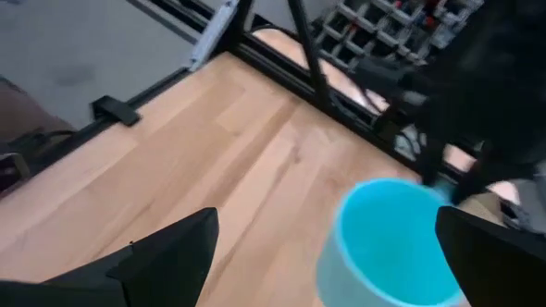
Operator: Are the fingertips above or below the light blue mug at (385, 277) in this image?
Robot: In the image, the fingertips are above the light blue mug at (385, 277).
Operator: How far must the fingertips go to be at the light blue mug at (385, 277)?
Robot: I'd put it at 14.2 centimetres.
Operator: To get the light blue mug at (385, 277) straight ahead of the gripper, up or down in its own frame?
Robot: Go down.
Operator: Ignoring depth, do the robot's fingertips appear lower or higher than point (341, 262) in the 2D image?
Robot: In the 2D image, the robot's fingertips appear higher than point (341, 262).
